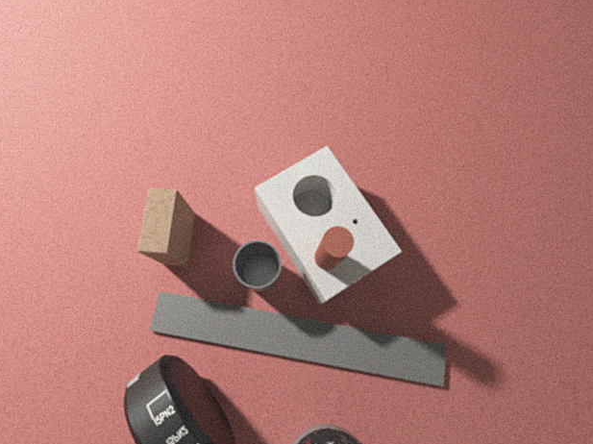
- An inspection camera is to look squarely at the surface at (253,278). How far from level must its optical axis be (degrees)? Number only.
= 89
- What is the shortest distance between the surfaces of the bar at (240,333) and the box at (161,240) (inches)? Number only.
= 1
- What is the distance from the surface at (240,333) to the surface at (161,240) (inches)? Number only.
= 4
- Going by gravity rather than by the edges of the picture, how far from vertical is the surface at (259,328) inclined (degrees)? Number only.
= 90
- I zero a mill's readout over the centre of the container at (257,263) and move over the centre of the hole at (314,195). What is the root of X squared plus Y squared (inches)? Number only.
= 3
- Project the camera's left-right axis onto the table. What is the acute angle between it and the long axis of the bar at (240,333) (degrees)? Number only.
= 10
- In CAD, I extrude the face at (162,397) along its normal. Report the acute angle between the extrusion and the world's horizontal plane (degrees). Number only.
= 65
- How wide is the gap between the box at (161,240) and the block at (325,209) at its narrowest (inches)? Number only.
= 2
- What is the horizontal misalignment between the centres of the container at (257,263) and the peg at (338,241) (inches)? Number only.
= 2
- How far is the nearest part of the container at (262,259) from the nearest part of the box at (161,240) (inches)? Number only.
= 2
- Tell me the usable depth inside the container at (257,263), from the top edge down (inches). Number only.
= 2
